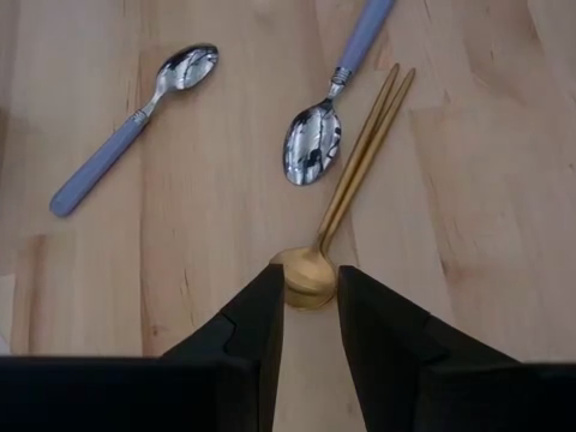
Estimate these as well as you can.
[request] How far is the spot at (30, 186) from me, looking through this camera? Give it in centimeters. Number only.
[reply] 28.1
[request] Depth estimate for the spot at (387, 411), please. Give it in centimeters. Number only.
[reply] 7.4
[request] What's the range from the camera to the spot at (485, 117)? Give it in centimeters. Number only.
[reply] 24.7
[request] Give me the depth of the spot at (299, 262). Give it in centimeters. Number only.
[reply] 21.9
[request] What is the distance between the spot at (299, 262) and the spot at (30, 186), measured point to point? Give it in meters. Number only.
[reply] 0.211
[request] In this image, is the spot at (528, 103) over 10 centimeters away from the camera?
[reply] yes
